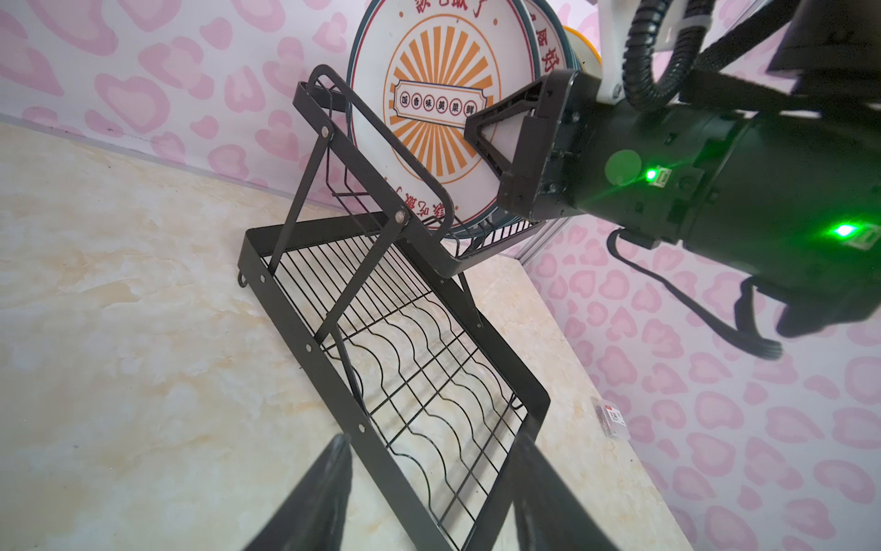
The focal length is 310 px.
Query: Give the straight-line distance between the dish rack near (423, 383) and the tool tip. Answer in cm.
Result: The fingertips are 35.0 cm from the dish rack.
Query: Horizontal and vertical move so the jaws point at the plate near (442, 56) in cm?
Result: Move 1.5 cm to the right and 12.4 cm up to align with the plate near (442, 56).
Query: What is the depth gap between the gripper fingertips and the plate near (442, 56), along the approach direction only in cm?
Result: Around 23.5 cm to go.
